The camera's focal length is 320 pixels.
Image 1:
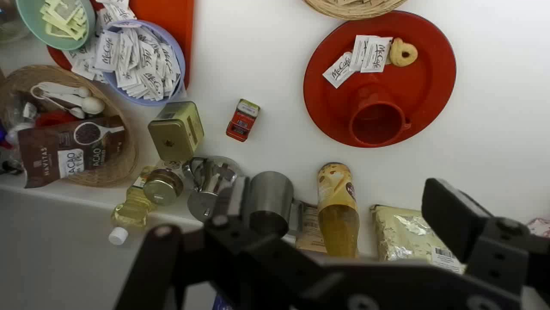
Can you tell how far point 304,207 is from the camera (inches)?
29.8 inches.
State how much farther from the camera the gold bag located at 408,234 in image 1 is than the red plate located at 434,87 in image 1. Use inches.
5.9 inches.
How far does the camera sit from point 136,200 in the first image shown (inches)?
27.5 inches.
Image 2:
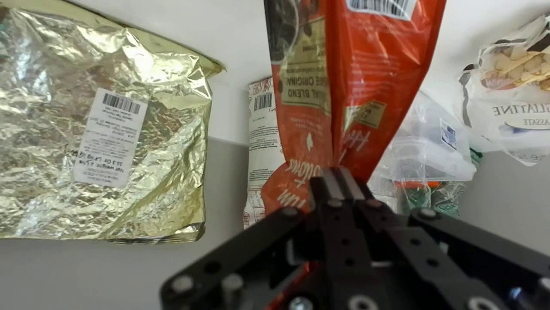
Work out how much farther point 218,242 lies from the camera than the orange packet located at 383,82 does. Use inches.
13.9 inches.
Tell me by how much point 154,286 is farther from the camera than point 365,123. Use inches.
10.9 inches.
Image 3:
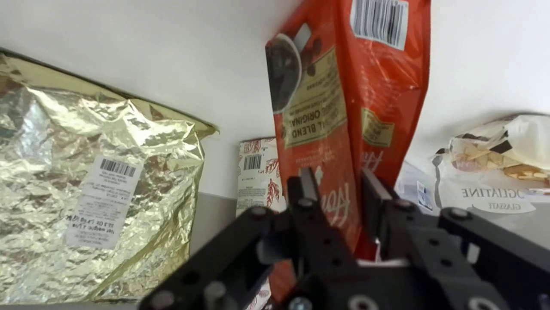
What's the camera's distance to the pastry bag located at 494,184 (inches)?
16.1 inches.
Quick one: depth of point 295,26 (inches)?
8.2 inches.
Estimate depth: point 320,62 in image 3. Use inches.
7.1 inches.
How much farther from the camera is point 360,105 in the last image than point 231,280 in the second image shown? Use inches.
2.9 inches.
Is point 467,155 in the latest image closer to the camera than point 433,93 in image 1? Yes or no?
Yes.
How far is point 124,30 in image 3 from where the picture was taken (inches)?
10.4 inches.
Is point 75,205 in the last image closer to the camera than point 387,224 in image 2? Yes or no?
No.
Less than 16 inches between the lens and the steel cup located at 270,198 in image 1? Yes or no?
No.
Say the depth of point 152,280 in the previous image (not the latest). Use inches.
17.0 inches.
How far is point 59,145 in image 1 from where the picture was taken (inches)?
23.2 inches.
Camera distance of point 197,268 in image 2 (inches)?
3.6 inches.
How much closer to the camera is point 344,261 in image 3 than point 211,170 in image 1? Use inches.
23.1 inches.
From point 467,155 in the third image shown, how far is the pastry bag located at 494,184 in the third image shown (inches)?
2.0 inches.
